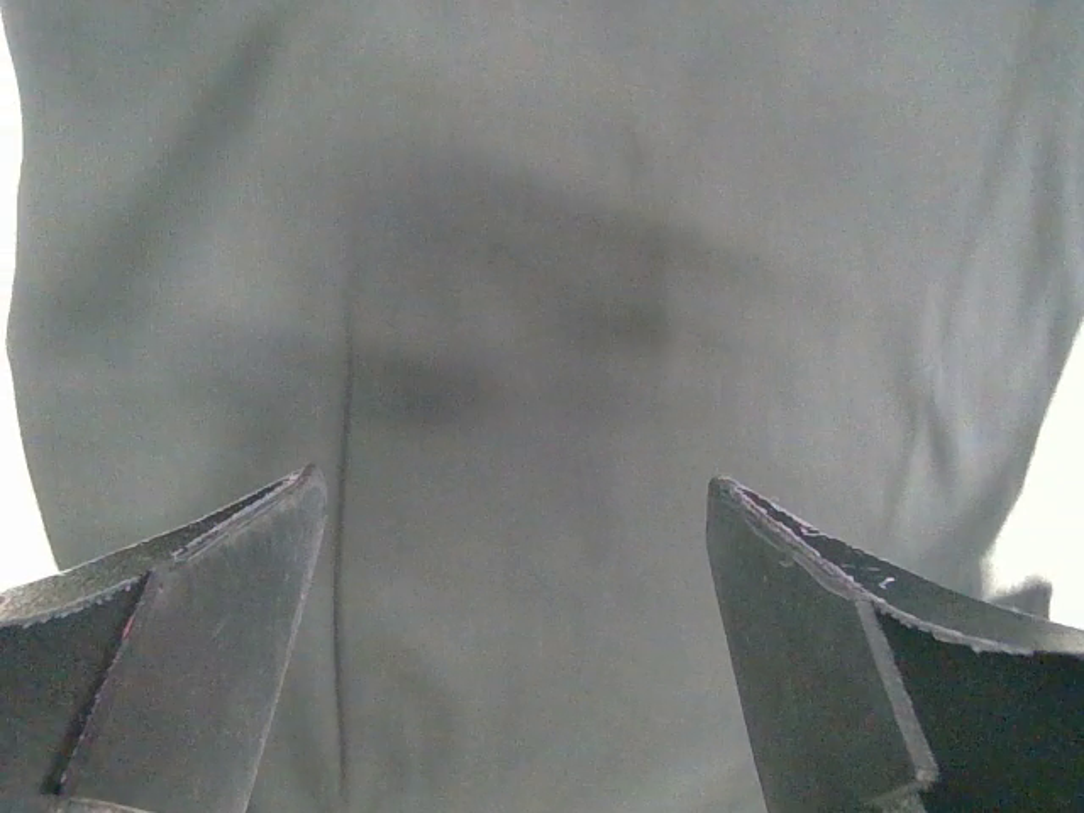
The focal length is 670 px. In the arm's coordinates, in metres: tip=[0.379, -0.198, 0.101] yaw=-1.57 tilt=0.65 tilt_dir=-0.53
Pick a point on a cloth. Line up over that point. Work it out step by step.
Cloth: at (536, 266)
Going straight down, the gripper lands at: (433, 386)
Offset right in the image ≈ 0.035 m
Offset up in the image ≈ 0.039 m
Image right, in the arm's axes = (cos(yaw), sin(yaw)) = (cos(-1.57), sin(-1.57)) = (0.001, -1.000)
Image up, in the arm's axes = (-sin(yaw), cos(yaw)) = (1.000, 0.001)
Move = offset right * image right + offset up * image up = 0.035 * (0.001, -1.000) + 0.039 * (1.000, 0.001) = (0.039, -0.035) m
Goal = tip + move = (0.379, -0.198) + (0.039, -0.035) = (0.418, -0.233) m
Distance to move = sqrt(0.039^2 + (-0.035)^2) = 0.052 m
Lined up before moving (within 0.02 m)? 0.052 >= 0.02, so no
